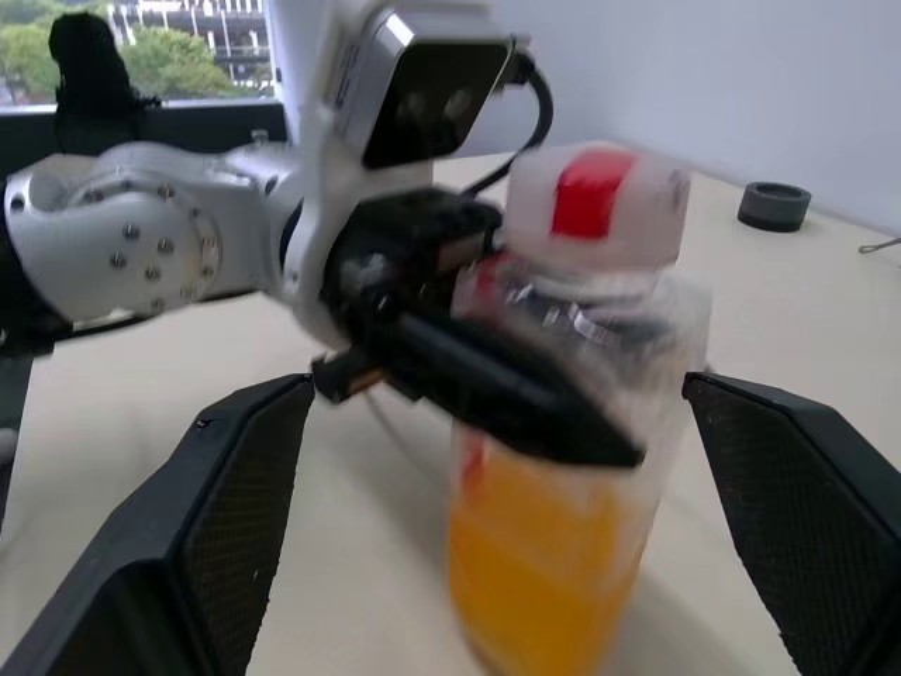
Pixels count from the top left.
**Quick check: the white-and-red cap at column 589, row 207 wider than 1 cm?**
yes

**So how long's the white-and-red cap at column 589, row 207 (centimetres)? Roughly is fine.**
close to 4 cm

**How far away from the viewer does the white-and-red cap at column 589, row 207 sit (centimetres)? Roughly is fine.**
The white-and-red cap at column 589, row 207 sits about 12 cm away.

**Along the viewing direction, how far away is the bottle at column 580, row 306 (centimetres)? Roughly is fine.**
Somewhere near 13 cm.

